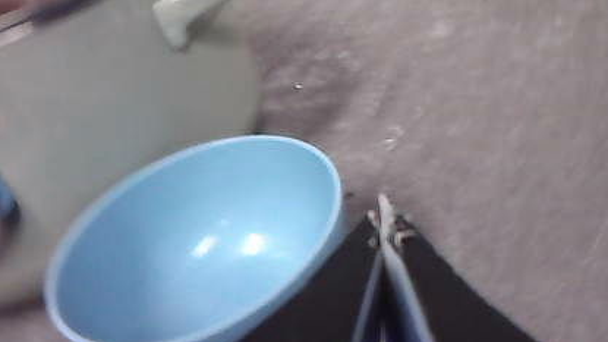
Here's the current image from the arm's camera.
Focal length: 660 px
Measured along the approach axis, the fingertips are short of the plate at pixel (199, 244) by 15.4 centimeters.
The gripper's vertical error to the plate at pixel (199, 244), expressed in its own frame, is 10.5 centimeters down.
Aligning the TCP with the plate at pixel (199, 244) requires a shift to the left.
